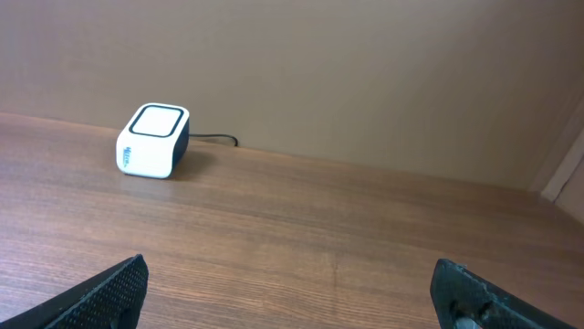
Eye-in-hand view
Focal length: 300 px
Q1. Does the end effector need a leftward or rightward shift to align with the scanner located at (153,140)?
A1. left

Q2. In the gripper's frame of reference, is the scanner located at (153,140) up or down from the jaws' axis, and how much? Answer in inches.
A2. down by 3.5 inches

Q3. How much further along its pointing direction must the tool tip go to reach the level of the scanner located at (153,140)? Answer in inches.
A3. 14.3 inches

